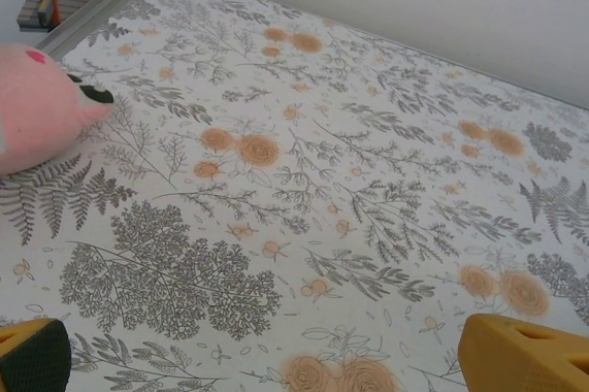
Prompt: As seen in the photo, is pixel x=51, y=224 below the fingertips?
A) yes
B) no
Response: B)

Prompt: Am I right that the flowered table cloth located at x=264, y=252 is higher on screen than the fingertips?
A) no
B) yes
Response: B)

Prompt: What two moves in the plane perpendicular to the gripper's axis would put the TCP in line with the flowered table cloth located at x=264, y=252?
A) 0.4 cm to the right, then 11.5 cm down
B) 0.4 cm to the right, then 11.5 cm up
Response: A)

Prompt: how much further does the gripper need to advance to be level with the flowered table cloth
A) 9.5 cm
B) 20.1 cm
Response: B)

